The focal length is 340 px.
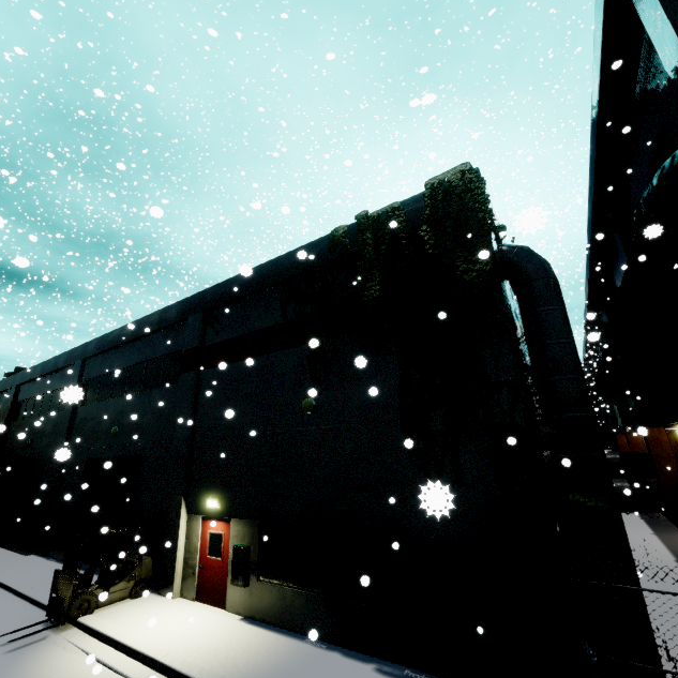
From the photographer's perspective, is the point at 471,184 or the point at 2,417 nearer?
the point at 471,184

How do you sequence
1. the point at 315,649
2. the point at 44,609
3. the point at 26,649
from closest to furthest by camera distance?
the point at 315,649, the point at 26,649, the point at 44,609

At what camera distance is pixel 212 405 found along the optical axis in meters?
12.5

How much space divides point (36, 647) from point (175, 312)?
11156 millimetres

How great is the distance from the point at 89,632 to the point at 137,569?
6.81 feet

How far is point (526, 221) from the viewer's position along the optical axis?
5.88 ft

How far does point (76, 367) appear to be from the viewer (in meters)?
19.9

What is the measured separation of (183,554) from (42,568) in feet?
28.8

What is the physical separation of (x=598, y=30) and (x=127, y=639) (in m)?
20.5

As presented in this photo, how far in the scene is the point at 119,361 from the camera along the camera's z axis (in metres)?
17.5

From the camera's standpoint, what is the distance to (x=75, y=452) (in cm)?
1779

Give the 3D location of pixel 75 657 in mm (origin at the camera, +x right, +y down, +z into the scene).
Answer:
(-6426, 7749, 8391)

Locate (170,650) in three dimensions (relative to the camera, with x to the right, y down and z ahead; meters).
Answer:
(-3.91, 7.23, 7.99)

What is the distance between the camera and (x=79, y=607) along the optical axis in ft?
32.4

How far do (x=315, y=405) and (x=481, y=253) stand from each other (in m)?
7.29

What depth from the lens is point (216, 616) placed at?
9.63 m

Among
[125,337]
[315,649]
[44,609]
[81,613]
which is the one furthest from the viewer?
[125,337]

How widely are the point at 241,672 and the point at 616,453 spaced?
91.7ft

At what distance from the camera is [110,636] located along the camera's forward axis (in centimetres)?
872

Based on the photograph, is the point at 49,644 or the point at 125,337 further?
the point at 125,337

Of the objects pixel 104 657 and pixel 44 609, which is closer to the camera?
pixel 104 657

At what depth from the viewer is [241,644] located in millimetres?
8132

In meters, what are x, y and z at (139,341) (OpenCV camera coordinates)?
(-9.78, 0.09, 16.84)
